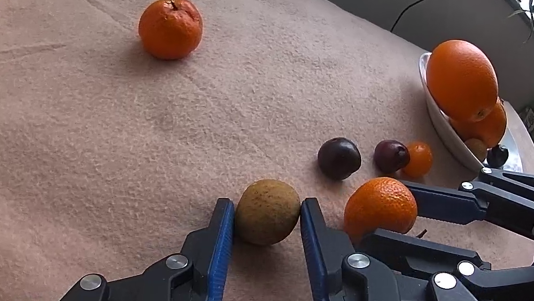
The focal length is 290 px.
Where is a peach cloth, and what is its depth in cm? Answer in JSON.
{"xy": [54, 153], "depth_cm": 10.7}
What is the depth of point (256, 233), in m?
0.113
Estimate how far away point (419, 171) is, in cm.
18.6
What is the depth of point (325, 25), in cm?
27.8
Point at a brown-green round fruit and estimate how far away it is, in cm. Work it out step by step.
Location: (269, 204)
Endpoints: (260, 245), (274, 179)
Span in pixels = sqrt((274 - 260)**2 + (245 - 179)**2) = 67 px
Real span ~ 2.9 cm
Depth = focal length * real span / span in pixels = 290 * 2.9 / 67 = 12.6 cm
